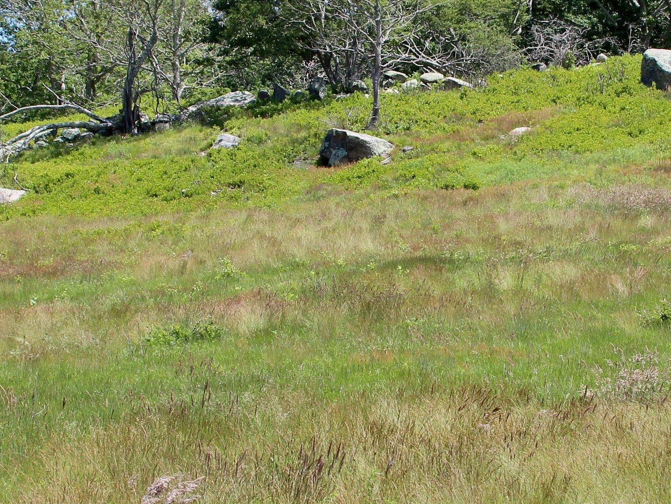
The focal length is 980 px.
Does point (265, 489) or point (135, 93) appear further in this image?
point (135, 93)

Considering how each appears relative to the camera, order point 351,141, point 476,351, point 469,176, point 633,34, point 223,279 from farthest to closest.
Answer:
point 633,34, point 351,141, point 469,176, point 223,279, point 476,351

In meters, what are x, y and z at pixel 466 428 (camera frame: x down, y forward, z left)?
(1.42, 7.83, -1.07)

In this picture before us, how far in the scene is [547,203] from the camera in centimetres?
2539

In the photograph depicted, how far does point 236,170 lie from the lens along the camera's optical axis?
38.8 m

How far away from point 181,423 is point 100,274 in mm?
12677

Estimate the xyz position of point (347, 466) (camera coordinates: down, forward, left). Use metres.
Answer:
(1.52, 6.97, -0.10)

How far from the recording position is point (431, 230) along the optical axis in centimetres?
2253

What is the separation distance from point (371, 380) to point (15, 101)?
6186 cm

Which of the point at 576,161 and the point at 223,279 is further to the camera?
the point at 576,161

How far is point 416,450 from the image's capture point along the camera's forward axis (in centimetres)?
724

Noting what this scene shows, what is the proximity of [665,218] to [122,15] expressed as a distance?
3322cm

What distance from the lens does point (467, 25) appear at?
46.8 m

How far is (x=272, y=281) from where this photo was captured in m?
18.1

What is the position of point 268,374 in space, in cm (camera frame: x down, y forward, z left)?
(135, 1092, 72)

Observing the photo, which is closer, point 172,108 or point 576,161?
point 576,161

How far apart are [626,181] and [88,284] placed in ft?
52.2

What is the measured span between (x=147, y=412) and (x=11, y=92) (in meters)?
62.1

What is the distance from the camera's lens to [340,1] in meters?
44.5

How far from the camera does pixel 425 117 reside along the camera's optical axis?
135 ft

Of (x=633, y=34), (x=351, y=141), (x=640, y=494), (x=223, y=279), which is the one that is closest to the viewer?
(x=640, y=494)

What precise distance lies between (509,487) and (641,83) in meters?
37.3

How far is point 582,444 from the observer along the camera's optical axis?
6.93 meters
